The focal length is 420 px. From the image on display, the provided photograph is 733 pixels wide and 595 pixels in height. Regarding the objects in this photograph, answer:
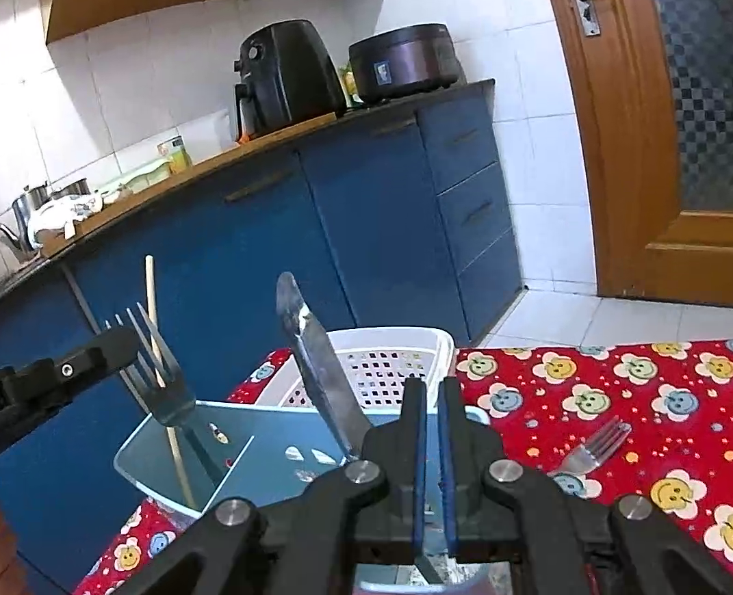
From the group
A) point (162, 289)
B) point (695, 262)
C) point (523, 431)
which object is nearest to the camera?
point (523, 431)

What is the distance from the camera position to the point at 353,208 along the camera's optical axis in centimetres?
88.5

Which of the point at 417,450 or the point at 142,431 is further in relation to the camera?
the point at 142,431

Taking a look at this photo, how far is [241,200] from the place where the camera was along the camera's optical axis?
2.287ft

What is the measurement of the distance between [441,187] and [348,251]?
14.60 inches

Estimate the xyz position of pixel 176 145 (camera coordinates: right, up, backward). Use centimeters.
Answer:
(-52.8, 40.0, -100.3)

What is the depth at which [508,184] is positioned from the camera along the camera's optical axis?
1358 mm

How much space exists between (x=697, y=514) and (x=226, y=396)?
2.316ft

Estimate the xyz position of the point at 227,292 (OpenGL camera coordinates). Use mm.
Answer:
(-242, 8, -701)

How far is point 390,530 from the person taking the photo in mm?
68

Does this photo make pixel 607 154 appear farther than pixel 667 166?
Yes

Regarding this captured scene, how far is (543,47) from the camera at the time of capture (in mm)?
1013

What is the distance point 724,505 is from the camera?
163 millimetres

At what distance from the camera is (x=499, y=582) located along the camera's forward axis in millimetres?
145

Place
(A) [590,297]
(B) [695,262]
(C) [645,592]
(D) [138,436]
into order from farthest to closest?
(A) [590,297] → (B) [695,262] → (D) [138,436] → (C) [645,592]

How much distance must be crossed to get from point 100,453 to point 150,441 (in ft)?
1.578

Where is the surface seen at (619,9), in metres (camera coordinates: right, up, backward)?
(0.648, 0.785, -0.775)

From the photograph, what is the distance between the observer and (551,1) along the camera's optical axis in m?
0.891

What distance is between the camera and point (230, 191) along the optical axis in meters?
0.680

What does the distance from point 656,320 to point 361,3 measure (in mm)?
1553

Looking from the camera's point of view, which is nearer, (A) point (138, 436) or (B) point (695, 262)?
(A) point (138, 436)

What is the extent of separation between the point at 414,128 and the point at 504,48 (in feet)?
1.562

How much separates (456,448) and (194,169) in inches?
25.23
